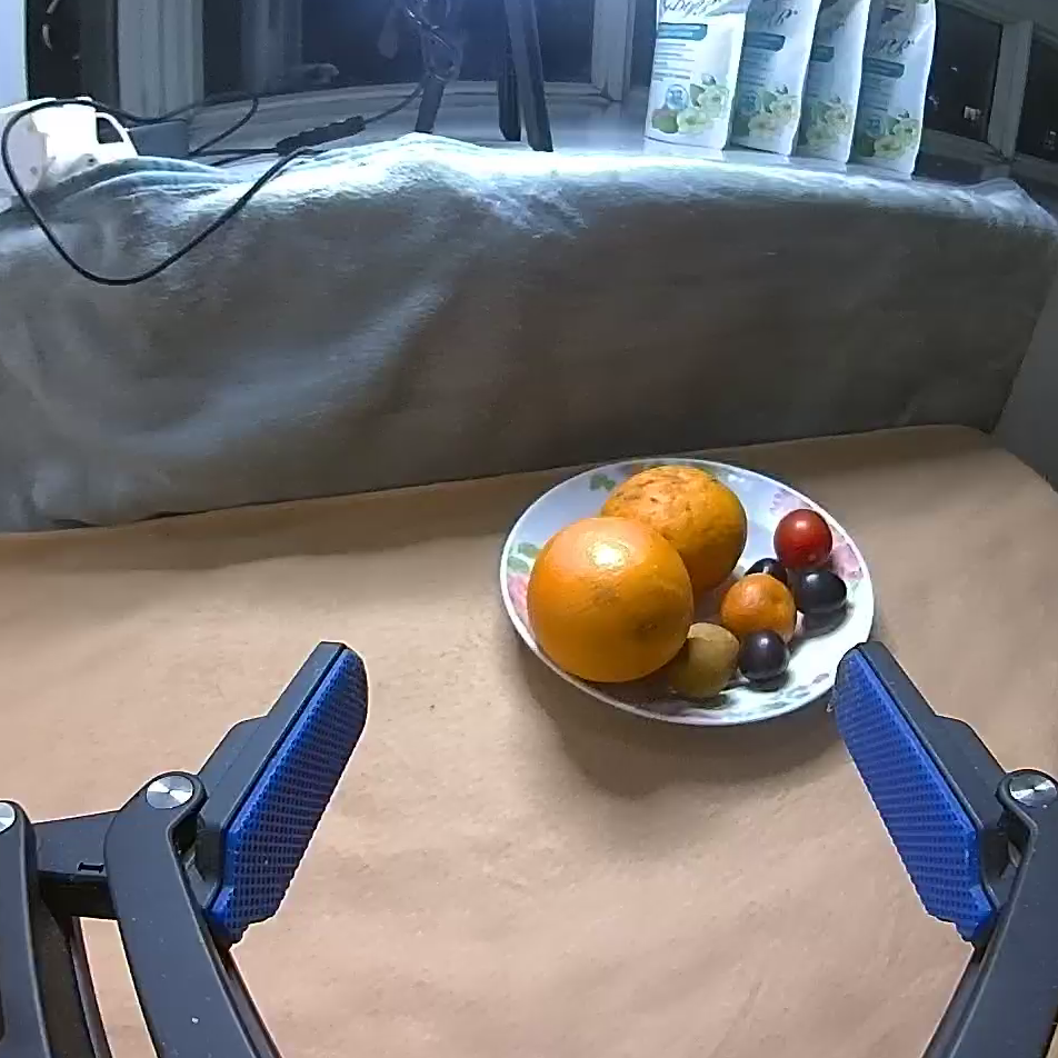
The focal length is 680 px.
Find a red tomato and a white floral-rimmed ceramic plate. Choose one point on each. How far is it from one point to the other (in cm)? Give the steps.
Red tomato: at (802, 536), depth ≈ 32.3 cm
White floral-rimmed ceramic plate: at (815, 657), depth ≈ 28.6 cm
Offset across the image ≈ 5.1 cm
Depth offset = 32.3 − 28.6 = 3.7 cm
Distance = √(offset across the image² + depth offset²) = √(5.1² + 3.7²) = 6.3 cm
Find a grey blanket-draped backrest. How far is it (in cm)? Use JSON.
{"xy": [413, 310], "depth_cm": 31.5}
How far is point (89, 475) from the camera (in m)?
0.305
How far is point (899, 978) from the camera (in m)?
0.175
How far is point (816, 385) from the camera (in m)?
0.426
